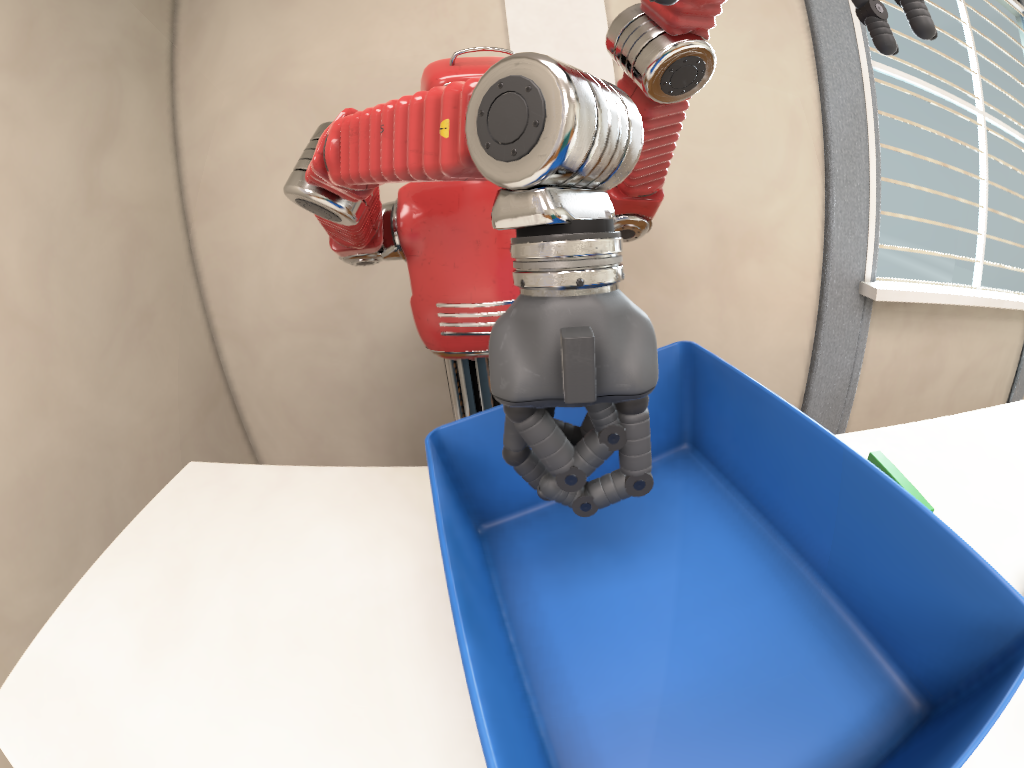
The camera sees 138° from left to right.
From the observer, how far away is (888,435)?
46.6 centimetres

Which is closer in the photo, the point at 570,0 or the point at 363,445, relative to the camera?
the point at 570,0

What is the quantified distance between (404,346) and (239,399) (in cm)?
76.6

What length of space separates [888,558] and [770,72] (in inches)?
51.96

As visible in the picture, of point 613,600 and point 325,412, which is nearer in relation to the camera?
point 613,600

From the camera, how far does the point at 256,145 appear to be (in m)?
1.027

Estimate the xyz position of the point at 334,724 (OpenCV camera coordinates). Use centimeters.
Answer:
(-13.7, 26.3, 23.4)

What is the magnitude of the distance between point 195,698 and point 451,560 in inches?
12.00

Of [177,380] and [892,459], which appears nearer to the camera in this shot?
[892,459]

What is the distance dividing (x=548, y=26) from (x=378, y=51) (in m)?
0.480

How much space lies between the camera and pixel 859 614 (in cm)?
20.2

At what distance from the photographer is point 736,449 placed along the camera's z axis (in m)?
0.341

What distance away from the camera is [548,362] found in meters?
0.204

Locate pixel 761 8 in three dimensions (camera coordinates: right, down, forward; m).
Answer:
(0.738, -1.110, 0.746)

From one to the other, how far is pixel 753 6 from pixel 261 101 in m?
1.527

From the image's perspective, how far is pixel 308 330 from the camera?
128.8 cm

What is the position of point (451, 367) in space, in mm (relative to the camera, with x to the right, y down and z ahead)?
(-119, -32, 830)

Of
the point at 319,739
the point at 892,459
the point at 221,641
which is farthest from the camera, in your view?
the point at 892,459

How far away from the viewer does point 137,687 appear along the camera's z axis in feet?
0.716

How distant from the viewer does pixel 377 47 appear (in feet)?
2.953

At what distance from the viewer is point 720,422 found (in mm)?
357

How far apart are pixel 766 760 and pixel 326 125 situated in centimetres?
65.5

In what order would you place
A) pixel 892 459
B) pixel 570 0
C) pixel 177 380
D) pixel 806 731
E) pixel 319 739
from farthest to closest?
pixel 177 380 > pixel 570 0 > pixel 892 459 > pixel 319 739 > pixel 806 731
